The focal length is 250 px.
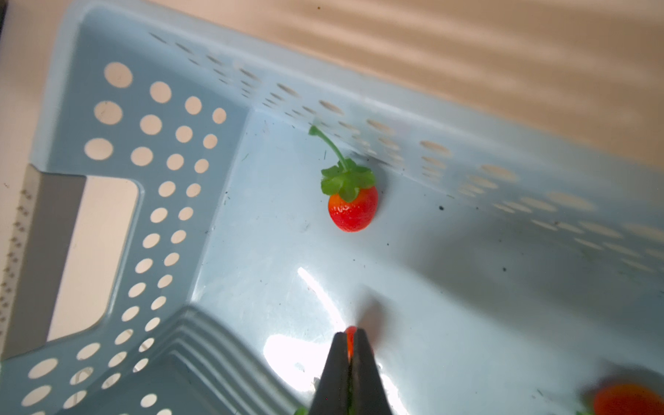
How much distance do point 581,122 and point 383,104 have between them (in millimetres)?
115

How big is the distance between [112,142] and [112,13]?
0.045 metres

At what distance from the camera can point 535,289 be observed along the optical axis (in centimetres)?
10.7

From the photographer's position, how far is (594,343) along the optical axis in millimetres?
99

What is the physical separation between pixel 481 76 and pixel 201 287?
0.205 meters

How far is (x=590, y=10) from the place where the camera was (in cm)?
10.4

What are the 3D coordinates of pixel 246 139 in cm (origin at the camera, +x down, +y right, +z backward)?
(-4.0, -5.4, -15.8)

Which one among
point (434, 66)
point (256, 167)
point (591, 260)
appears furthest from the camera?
point (256, 167)

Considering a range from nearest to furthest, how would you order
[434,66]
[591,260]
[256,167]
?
[591,260] → [434,66] → [256,167]

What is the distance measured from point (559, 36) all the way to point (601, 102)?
0.033m

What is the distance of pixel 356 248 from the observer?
0.445 feet

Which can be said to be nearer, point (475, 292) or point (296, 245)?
point (475, 292)

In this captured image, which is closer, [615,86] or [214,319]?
[615,86]

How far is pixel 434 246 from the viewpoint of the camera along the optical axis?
122mm

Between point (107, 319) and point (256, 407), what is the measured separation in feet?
0.318

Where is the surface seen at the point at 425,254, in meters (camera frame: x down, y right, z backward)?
(0.022, 0.047, -0.123)

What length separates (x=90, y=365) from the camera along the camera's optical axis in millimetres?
136

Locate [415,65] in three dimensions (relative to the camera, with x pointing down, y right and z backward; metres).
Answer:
(-0.070, 0.044, -0.128)

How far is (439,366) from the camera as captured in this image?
0.121m

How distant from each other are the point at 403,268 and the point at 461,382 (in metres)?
0.056

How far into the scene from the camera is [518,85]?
113 mm

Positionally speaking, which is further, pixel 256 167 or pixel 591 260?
pixel 256 167

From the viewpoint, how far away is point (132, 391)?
16.0 centimetres
